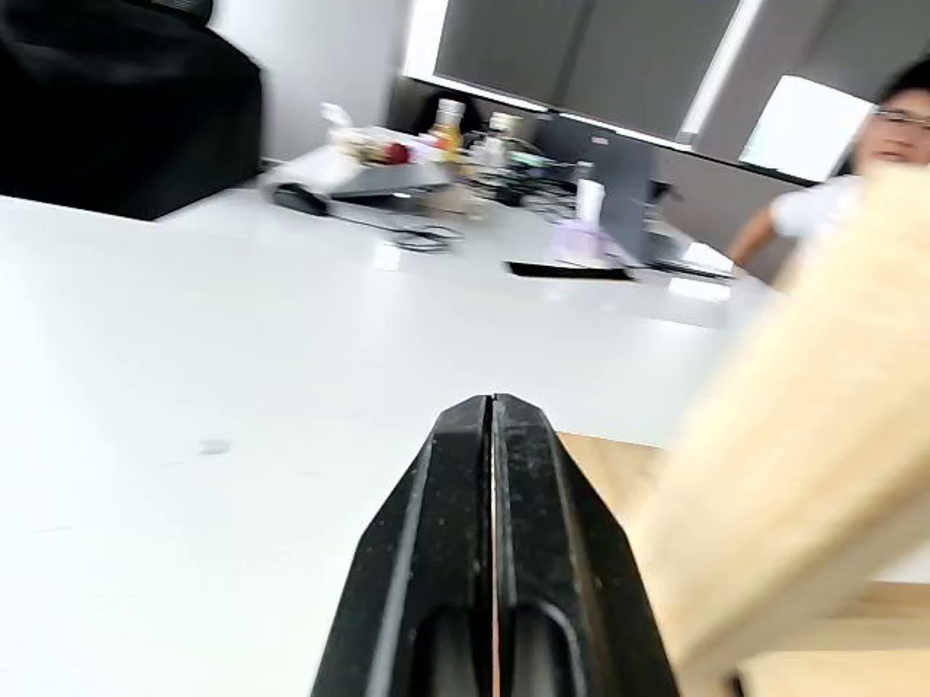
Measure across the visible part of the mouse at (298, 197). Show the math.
Actual size ≈ 9.1 cm
Edge pixels: (273, 190), (329, 206)
Size in pixels = sqrt((329 - 273)^2 + (206 - 190)^2) = 58 px
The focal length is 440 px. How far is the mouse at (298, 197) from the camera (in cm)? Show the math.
Depth = focal length * actual size / size in pixels = 440 * 9.1 / 58 = 69.0 cm
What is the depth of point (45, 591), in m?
0.191
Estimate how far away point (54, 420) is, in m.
0.268
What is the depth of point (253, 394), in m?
0.329
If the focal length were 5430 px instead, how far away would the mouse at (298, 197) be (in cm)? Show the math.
Depth = focal length * actual size / size in pixels = 5430 * 9.1 / 58 = 851.9 cm
